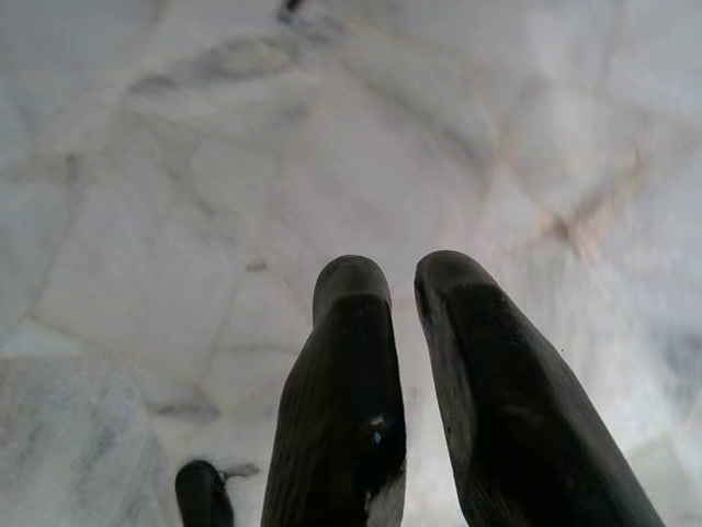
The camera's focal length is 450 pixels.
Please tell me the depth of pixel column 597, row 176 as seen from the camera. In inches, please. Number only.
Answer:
26.2
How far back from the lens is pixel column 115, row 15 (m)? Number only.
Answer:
0.832
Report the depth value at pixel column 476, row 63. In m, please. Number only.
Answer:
0.742
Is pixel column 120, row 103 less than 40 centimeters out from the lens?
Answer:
no
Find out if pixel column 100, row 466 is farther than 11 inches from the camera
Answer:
yes
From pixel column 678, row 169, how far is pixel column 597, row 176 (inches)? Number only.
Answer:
4.7
